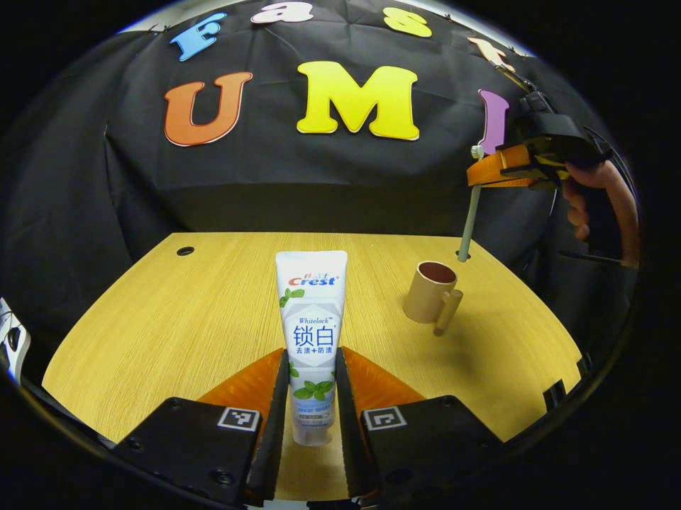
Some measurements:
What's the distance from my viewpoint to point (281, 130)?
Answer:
49 centimetres
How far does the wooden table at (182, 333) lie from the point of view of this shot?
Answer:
28 centimetres
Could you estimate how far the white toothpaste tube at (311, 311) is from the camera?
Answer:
12 centimetres
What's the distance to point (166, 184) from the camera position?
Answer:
49 centimetres
